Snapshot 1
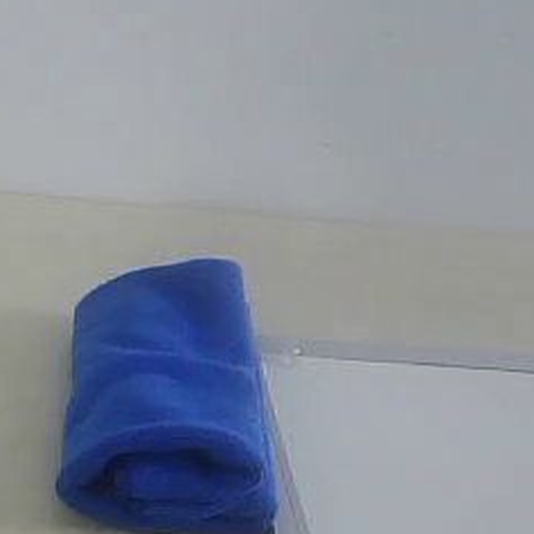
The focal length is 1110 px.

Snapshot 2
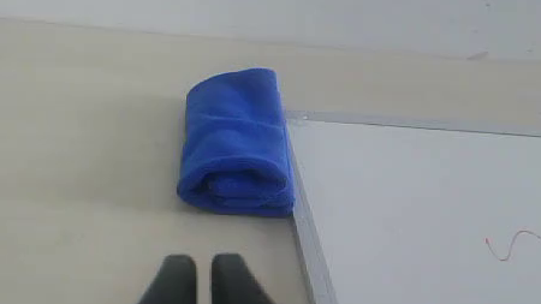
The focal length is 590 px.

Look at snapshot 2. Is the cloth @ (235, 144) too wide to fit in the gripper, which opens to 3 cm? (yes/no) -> Yes
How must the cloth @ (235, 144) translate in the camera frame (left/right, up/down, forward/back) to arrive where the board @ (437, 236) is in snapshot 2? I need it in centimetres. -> 14.8 cm to the right, then 6.6 cm down, then 1.5 cm forward
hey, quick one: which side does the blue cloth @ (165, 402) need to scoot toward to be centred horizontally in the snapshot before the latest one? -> Right
